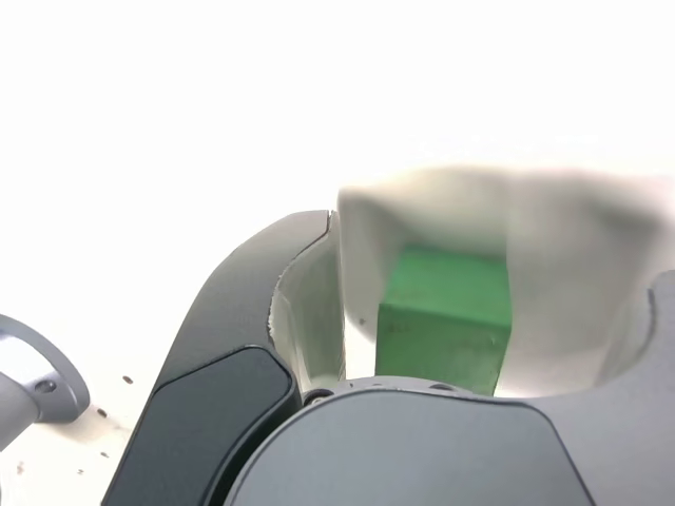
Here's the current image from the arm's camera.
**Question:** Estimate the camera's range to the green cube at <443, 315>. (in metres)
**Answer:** 0.126 m

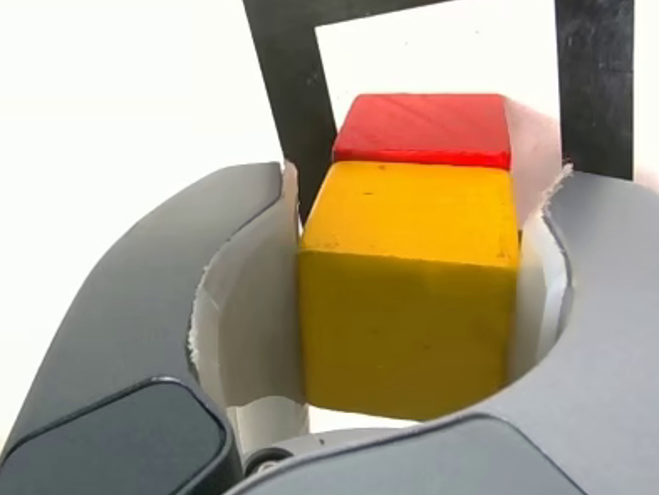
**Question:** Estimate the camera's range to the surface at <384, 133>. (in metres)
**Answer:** 0.150 m

